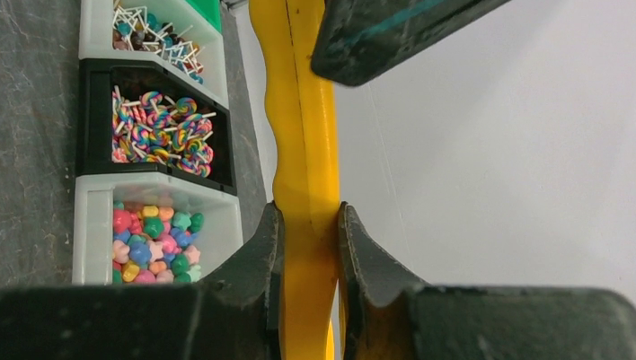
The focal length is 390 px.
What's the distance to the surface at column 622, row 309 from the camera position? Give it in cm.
3.3
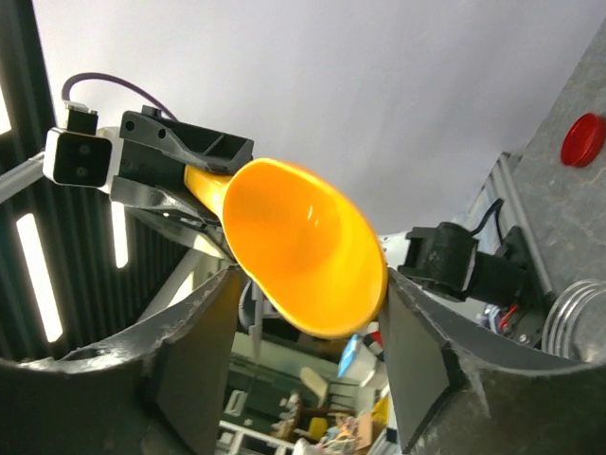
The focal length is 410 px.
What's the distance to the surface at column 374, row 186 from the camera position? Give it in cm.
83.5
